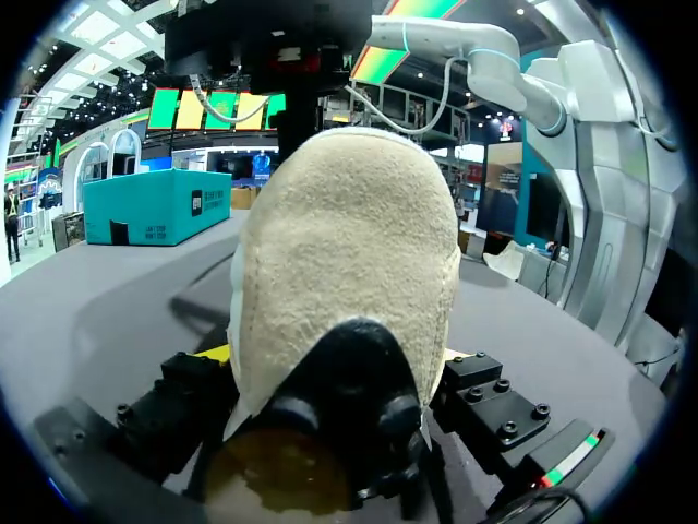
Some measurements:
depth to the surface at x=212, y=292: 0.214 m
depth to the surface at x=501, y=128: 3.101 m
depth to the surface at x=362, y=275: 0.057 m
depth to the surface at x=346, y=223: 0.059 m
